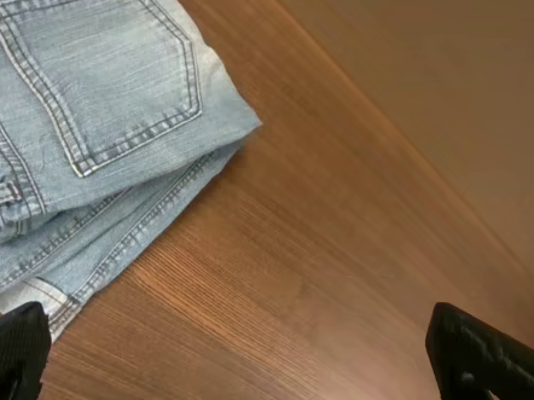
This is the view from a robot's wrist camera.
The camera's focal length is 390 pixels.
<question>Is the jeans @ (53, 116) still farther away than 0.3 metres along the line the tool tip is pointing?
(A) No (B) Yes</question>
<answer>(A) No</answer>
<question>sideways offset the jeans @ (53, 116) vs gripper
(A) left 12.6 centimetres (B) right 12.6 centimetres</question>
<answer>(A) left 12.6 centimetres</answer>
